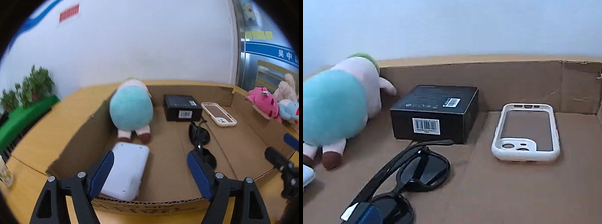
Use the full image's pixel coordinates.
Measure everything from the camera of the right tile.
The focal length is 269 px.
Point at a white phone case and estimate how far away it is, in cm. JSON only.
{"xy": [526, 134], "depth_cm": 32.1}
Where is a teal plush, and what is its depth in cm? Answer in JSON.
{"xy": [329, 106], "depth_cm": 26.3}
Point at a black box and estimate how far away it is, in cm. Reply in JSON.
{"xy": [436, 112], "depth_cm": 30.9}
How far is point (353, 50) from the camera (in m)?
0.872
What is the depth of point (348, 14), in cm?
81.3
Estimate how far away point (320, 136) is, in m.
0.266
